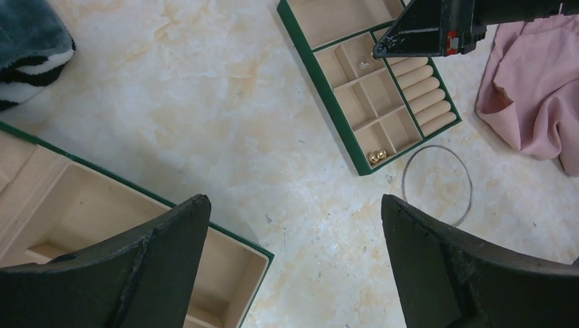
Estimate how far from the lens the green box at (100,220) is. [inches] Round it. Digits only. 10
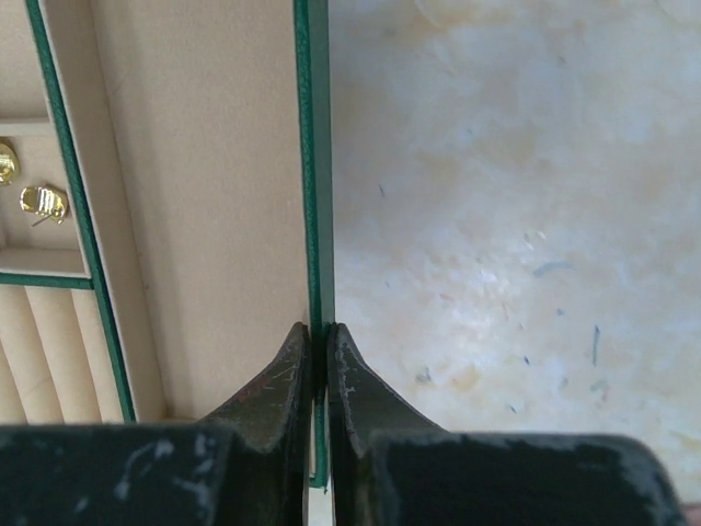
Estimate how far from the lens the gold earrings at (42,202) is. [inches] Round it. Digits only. 6
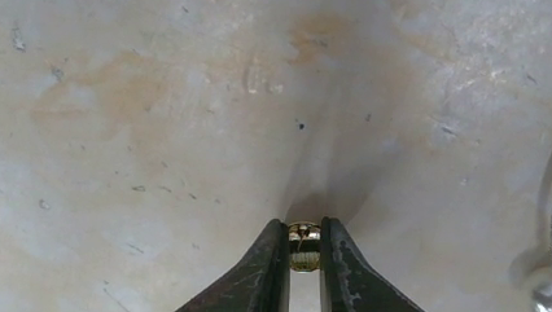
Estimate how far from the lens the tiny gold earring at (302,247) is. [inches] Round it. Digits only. 6
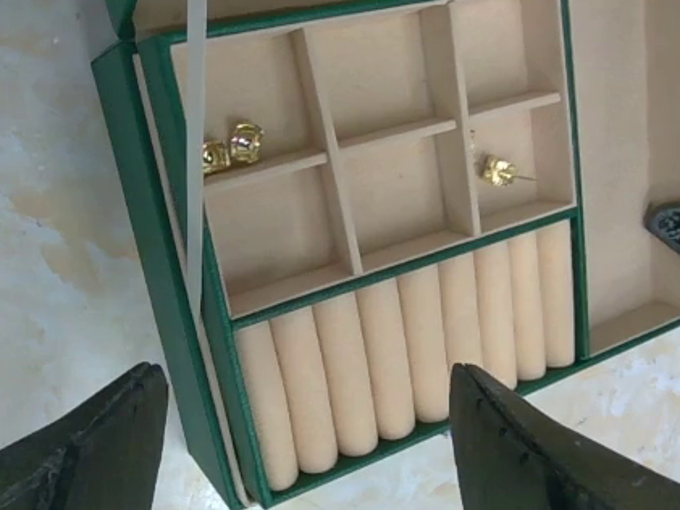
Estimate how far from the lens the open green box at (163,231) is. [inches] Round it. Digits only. 9
